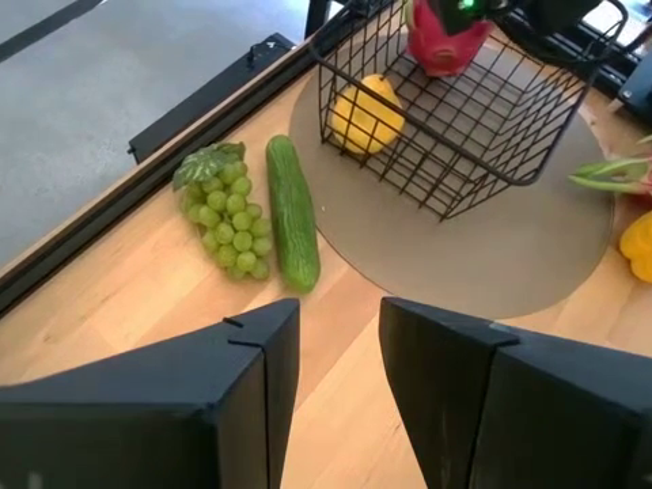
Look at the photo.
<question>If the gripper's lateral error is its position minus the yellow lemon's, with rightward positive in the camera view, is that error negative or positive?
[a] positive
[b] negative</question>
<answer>b</answer>
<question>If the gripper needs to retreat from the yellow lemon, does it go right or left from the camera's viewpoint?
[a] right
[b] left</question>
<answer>b</answer>
